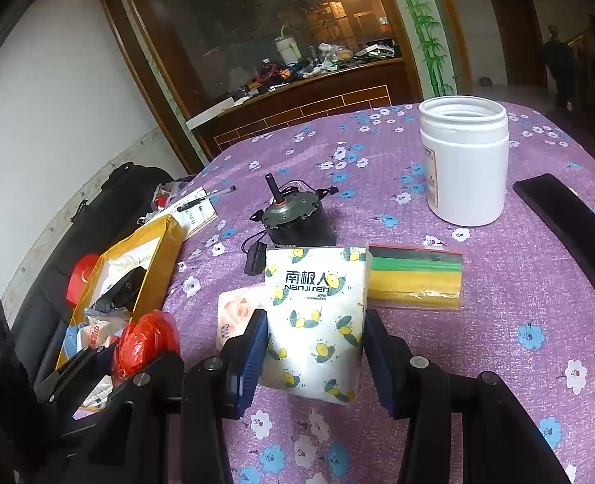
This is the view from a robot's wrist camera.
1. ok so point (x=383, y=250) and point (x=493, y=96), which one is further away from the camera in this shot
point (x=493, y=96)
2. What's the depth to point (x=326, y=238)? Give it in centimetres. Leave out the unit.
23.1
3. From the camera, how far is point (x=347, y=295)? Give it in centimetres. Leave out the unit.
10.3
4. Could you estimate how far point (x=432, y=236) is from the camera? Give it in centimetres. Leave out the unit.
20.4
5. Camera-to-point (x=286, y=69) range? Give it in centimetres. Leave out the unit.
100.6
